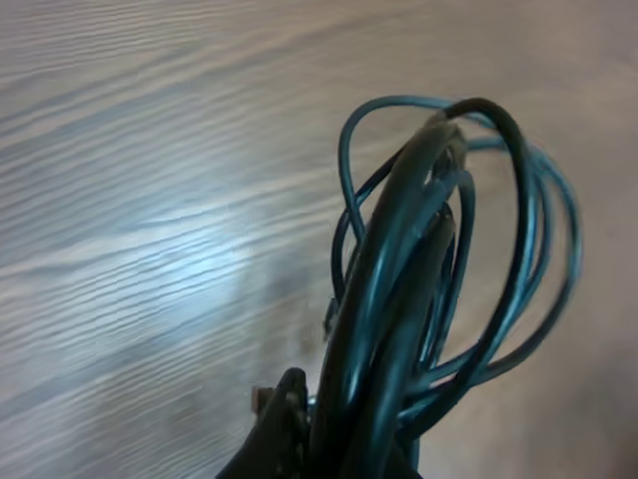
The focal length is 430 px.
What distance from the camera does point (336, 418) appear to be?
0.230ft

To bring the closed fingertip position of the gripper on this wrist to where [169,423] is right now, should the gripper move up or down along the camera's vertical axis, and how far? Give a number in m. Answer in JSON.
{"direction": "down", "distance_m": 0.080}

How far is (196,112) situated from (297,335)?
18.0 centimetres

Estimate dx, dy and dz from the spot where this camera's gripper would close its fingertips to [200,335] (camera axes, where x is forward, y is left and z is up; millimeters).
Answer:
(191, 80, -30)

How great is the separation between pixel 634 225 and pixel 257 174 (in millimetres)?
404

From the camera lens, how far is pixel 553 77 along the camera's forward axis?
463 mm

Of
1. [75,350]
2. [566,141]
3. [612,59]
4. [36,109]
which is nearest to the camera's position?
[75,350]

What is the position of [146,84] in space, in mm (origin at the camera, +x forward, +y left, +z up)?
(316, 125, 112)

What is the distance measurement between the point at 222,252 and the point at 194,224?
2.7 cm

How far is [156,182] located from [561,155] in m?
0.392

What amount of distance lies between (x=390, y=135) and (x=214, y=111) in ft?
0.486

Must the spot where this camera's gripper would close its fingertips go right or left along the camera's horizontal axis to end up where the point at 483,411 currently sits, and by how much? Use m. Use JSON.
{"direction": "right", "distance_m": 0.129}

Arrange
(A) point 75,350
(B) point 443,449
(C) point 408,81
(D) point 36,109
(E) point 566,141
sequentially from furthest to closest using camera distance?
(E) point 566,141, (C) point 408,81, (B) point 443,449, (D) point 36,109, (A) point 75,350

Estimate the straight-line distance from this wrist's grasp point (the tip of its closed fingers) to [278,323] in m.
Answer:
0.213

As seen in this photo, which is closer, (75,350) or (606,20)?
(75,350)

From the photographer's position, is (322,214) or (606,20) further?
(606,20)

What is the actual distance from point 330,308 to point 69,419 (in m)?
0.176

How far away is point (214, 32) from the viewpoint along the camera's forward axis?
34.4 centimetres

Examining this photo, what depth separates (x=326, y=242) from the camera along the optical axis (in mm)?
331

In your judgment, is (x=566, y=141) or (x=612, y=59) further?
(x=612, y=59)

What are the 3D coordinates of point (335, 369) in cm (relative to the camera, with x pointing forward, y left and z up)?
(7.3, -0.3, -2.2)

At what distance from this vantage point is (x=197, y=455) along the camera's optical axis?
26.9 cm

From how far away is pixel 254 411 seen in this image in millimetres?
286

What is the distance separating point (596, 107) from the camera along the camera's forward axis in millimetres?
475

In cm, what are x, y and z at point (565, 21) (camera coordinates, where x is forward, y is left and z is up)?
(49.4, -28.9, 25.5)

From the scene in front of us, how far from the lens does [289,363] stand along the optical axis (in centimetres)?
30.0

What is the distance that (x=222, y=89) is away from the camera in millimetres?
334
